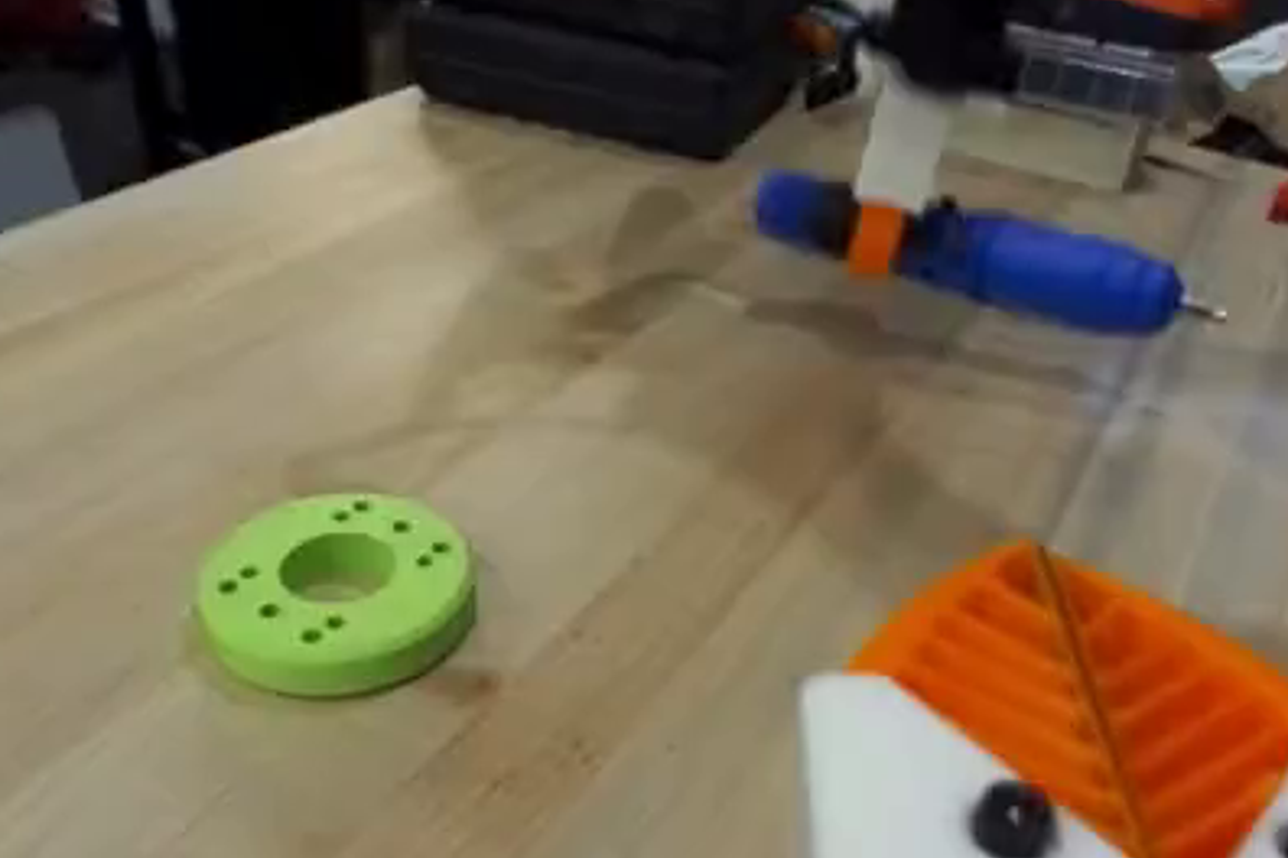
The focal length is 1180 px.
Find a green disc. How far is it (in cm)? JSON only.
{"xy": [336, 593], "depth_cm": 41.5}
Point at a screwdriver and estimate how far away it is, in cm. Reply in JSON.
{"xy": [1042, 271], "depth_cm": 49.4}
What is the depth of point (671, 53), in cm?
75.8
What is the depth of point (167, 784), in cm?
34.9
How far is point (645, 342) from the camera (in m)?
0.585
